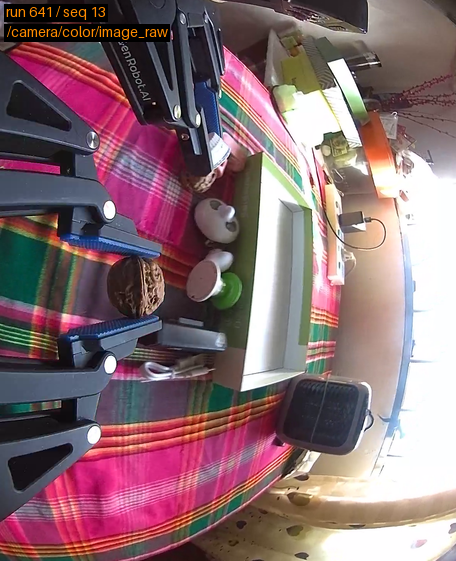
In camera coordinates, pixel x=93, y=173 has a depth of 7 cm.
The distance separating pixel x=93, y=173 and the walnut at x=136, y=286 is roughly 5 cm.
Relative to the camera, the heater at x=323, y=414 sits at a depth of 27 cm.
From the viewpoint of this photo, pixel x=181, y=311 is 19 cm away.
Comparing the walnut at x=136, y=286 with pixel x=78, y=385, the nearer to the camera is pixel x=78, y=385.
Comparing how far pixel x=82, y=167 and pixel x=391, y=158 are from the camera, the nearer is pixel x=82, y=167.
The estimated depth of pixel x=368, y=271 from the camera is 62 cm.
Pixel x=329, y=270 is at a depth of 49 cm.
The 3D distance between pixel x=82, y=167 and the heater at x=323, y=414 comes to 36 cm.
